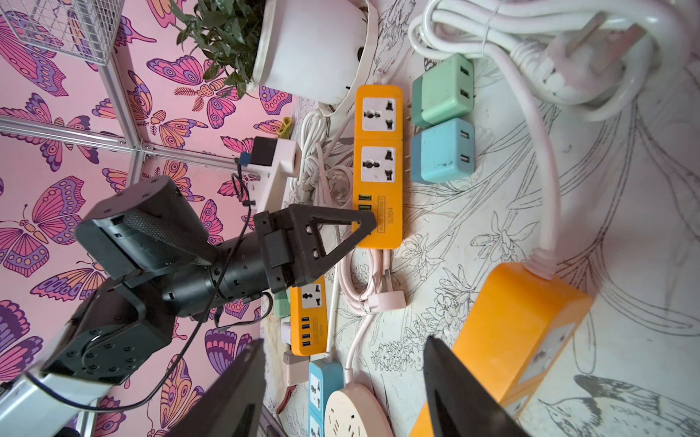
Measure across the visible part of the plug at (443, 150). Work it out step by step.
Real span ≈ 5.0 cm
Endpoints: (411, 152), (474, 149)
Span in the image = sqrt((474 - 411)^2 + (152 - 149)^2) = 63 px
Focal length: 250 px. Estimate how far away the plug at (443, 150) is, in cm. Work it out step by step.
Depth = focal length * real span / span in the image = 250 * 5.0 / 63 = 19.8 cm
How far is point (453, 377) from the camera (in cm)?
7.4
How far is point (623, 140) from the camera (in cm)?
12.7
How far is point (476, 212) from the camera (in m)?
0.192
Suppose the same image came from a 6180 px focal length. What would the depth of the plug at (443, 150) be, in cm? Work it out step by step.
Depth = focal length * real span / span in the image = 6180 * 5.0 / 63 = 490.5 cm
